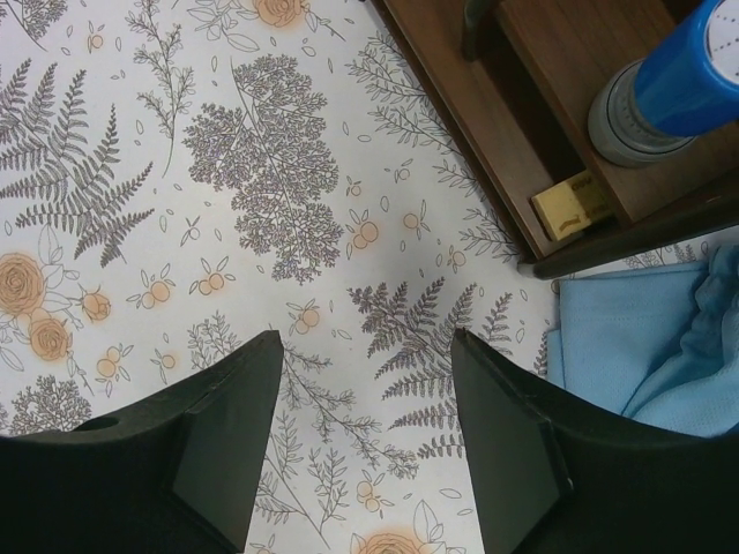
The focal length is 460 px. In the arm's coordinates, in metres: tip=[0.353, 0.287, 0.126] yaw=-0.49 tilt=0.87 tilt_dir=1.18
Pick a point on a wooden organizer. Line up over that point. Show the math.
Wooden organizer: at (514, 104)
Going straight down, the gripper lands at: (389, 314)
Gap right in the image ~ 0.059 m
Gap up in the image ~ 0.098 m
Image right, in the arm's axes = (cos(yaw), sin(yaw)) = (cos(-0.49), sin(-0.49)) = (0.882, -0.471)
Image up, in the arm's axes = (-sin(yaw), cos(yaw)) = (0.471, 0.882)
Move = gap right * image right + gap up * image up = 0.059 * (0.882, -0.471) + 0.098 * (0.471, 0.882) = (0.098, 0.059) m
Goal = tip + move = (0.353, 0.287) + (0.098, 0.059) = (0.451, 0.346) m
Distance to move = sqrt(0.098**2 + 0.059**2) = 0.114 m
Lined up before moving (within 0.02 m)? 0.114 >= 0.02, so no
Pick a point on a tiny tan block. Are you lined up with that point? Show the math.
Tiny tan block: at (573, 204)
Going straight down, the gripper lands at: (389, 314)
Gap right in the image ~ 0.081 m
Gap up in the image ~ 0.051 m
Image right, in the arm's axes = (cos(yaw), sin(yaw)) = (cos(-0.49), sin(-0.49)) = (0.882, -0.471)
Image up, in the arm's axes = (-sin(yaw), cos(yaw)) = (0.471, 0.882)
Move = gap right * image right + gap up * image up = 0.081 * (0.882, -0.471) + 0.051 * (0.471, 0.882) = (0.095, 0.007) m
Goal = tip + move = (0.353, 0.287) + (0.095, 0.007) = (0.448, 0.294) m
Distance to move = sqrt(0.095**2 + 0.007**2) = 0.095 m
Lined up (within 0.02 m)? 0.095 >= 0.02, so no
